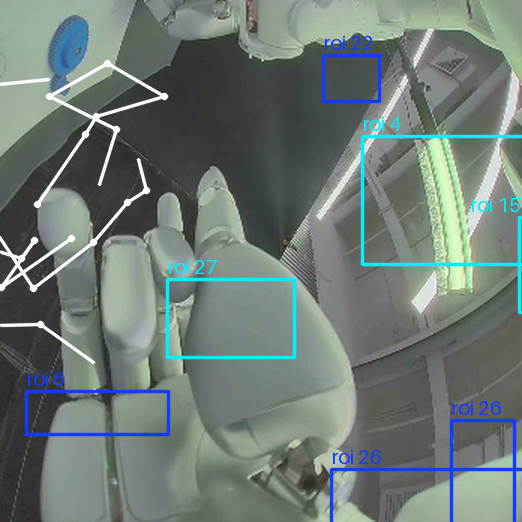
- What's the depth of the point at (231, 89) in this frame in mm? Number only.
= 770
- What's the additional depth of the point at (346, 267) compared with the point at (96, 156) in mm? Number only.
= 2104
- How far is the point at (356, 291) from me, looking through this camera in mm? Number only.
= 2698
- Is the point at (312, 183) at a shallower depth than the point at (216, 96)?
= Nope
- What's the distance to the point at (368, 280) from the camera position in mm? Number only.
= 2631
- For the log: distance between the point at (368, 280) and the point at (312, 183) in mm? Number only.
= 1937
